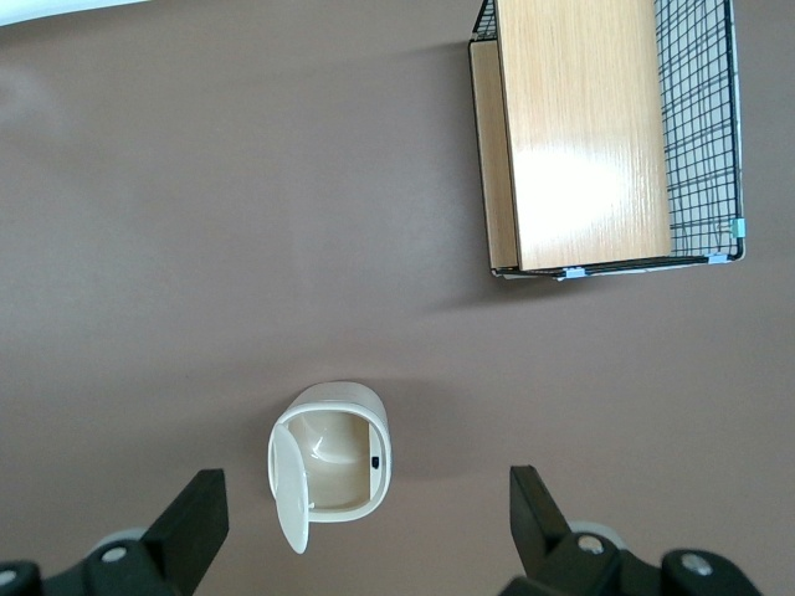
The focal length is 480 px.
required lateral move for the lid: left
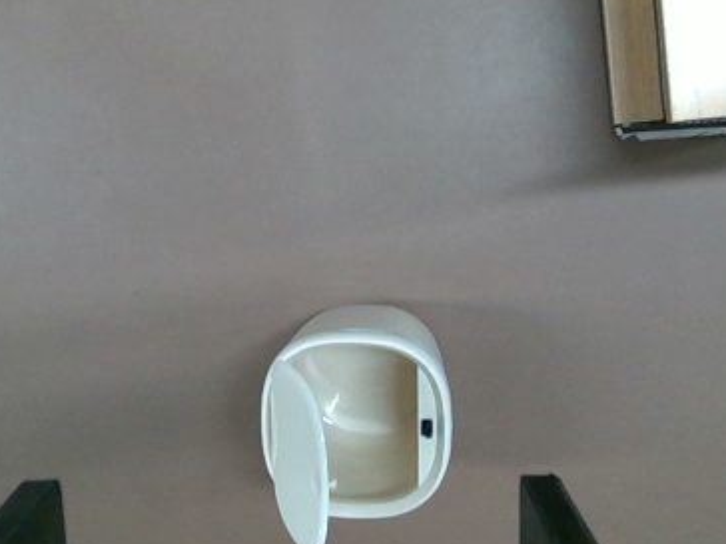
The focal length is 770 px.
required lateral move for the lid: left
